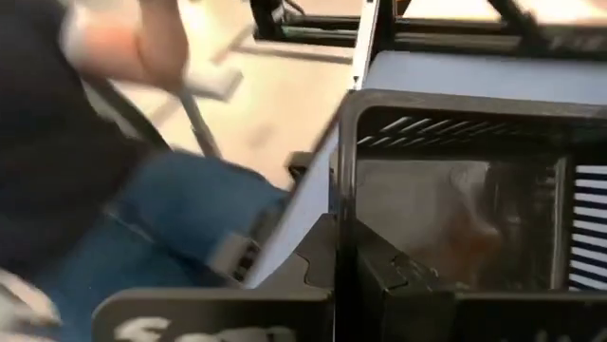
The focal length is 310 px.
**Question:** Depth reading at pixel 506,185? No need to be exact. Say it as you would aloud.
**Answer:** One hundred sixty millimetres.

**Question:** Given 900 millimetres, is pixel 520,51 nearer the camera than that? Answer yes or no.
**Answer:** Yes.

**Question:** Is pixel 447,43 farther from the camera than pixel 573,141, or is it the other way around?
**Answer:** Pixel 447,43.

**Question:** Let me know the depth of pixel 521,215. No need to be exact. Say it as you would aloud.
**Answer:** One hundred sixty millimetres.

**Question:** Range to pixel 476,121? No need to be exact. Say it as you would aloud.
**Answer:** One hundred seven millimetres.

**Question:** Pixel 570,229 is how far from the camera? No need to be exact. Say it as you would aloud.
**Answer:** One hundred sixty-one millimetres.

**Question:** Report the point-to-point distance between pixel 520,51 and pixel 506,185. No need to be exact. Say it as you would aloud.
**Answer:** Three hundred eighty-five millimetres.

